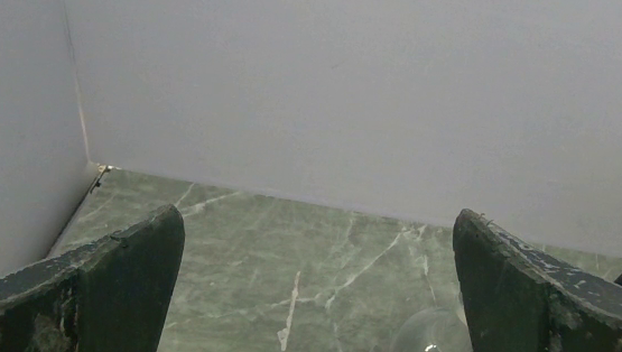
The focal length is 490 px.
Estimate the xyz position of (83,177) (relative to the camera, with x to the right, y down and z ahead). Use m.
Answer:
(-0.313, 0.002, 0.682)

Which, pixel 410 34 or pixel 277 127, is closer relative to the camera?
pixel 410 34

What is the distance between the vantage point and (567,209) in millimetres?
647

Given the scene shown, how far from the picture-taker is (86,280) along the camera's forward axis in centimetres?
9.2

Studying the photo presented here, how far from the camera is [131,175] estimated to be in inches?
26.76

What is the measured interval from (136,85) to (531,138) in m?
0.497

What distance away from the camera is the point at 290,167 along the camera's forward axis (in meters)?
0.660

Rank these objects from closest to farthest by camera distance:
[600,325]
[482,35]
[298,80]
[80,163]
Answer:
[600,325], [482,35], [298,80], [80,163]

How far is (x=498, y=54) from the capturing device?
523 mm

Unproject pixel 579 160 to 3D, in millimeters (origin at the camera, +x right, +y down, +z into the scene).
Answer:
(343, -19, 596)

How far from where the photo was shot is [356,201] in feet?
2.237

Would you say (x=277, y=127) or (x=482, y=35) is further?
(x=277, y=127)

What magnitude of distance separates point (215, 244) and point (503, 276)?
535 mm

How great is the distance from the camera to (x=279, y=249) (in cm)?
62.1

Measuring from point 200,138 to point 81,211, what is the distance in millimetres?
174

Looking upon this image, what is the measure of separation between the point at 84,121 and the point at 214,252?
25.2 cm

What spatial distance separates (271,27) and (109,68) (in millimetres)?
214

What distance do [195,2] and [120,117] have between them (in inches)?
7.85

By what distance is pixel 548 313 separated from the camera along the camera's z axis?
8.4cm

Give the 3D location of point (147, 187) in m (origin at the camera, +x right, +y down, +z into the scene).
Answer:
(-0.220, 0.015, 0.666)

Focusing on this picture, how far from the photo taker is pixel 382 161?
63.6cm

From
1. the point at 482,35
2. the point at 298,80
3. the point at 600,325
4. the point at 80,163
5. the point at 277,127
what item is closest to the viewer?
the point at 600,325

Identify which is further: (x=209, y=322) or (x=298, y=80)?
(x=298, y=80)
